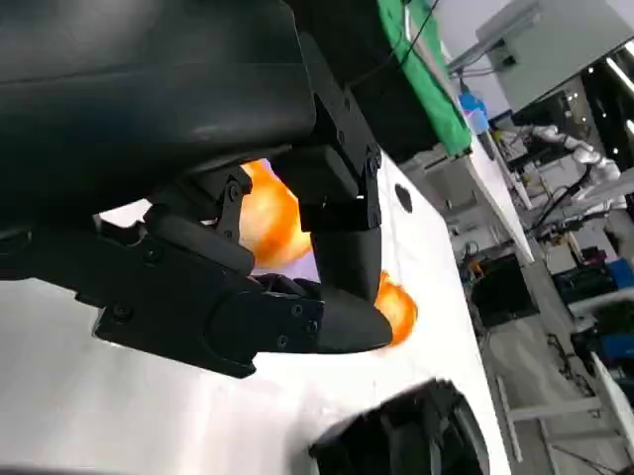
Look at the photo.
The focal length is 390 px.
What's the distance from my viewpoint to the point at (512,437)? approximately 244.2 cm
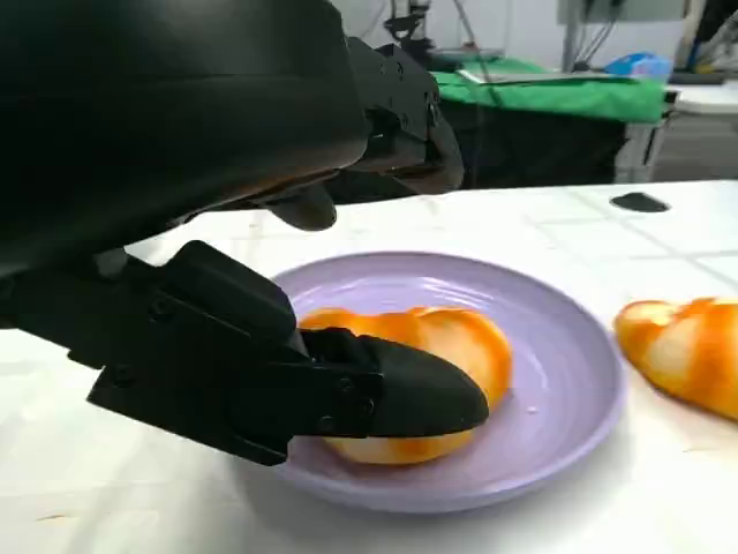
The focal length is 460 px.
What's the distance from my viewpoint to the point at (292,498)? approximately 17.6 cm
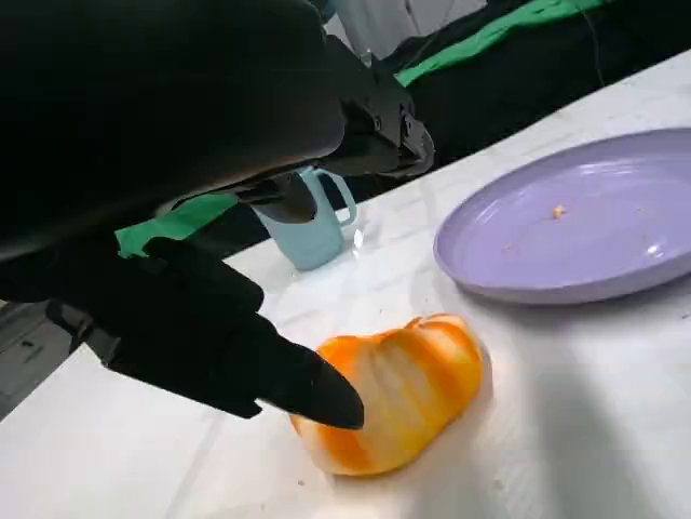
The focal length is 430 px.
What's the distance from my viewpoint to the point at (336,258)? approximately 47.0 cm
